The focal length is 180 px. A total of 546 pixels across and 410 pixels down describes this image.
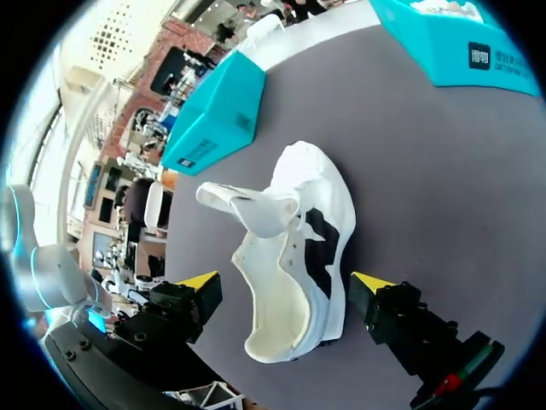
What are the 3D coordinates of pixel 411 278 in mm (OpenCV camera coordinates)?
(149, 81, 164)

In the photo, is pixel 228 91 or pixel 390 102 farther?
pixel 228 91

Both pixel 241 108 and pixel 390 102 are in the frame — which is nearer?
pixel 390 102

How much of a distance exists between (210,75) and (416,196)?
2.204ft

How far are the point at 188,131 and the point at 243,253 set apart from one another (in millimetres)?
341

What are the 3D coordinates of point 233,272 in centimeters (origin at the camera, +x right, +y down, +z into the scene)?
(-11.2, 13.2, 35.6)

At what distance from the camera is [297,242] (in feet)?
0.541

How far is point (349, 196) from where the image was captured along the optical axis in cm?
22.4

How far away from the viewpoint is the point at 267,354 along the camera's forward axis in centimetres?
13.1

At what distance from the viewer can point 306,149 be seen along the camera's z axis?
0.760ft

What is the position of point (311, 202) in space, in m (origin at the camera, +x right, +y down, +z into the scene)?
(0.029, -0.009, 0.198)

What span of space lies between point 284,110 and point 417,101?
0.282 m

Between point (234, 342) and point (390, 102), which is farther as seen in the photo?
point (234, 342)

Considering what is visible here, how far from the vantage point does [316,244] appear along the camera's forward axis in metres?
0.181

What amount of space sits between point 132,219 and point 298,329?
1976mm

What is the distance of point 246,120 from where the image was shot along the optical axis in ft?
1.290

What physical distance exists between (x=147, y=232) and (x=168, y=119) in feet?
10.584

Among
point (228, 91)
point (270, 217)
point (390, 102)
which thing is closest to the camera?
point (270, 217)

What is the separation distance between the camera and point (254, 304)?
0.179 m

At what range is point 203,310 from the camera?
7.7 centimetres

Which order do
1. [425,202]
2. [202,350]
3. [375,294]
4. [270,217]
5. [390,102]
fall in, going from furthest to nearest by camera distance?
1. [202,350]
2. [390,102]
3. [425,202]
4. [270,217]
5. [375,294]

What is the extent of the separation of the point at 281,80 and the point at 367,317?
534 millimetres

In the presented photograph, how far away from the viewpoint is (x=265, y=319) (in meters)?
0.169
